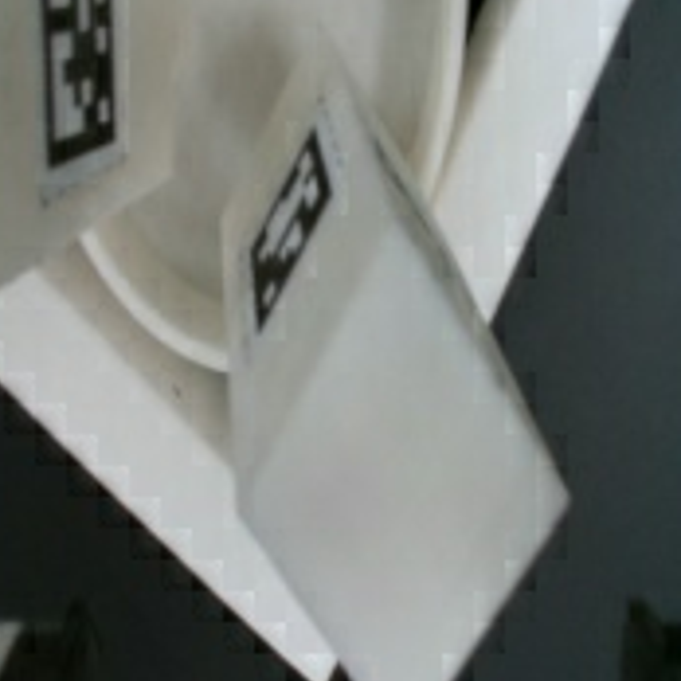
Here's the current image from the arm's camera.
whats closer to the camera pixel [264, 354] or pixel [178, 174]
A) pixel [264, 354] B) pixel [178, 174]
A
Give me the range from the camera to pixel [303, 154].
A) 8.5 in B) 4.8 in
B
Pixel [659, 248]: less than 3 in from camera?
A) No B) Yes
A
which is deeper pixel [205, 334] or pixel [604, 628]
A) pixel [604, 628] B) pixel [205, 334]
A
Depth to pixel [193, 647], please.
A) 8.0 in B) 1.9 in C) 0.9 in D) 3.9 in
A
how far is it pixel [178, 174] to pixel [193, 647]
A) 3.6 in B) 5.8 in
A
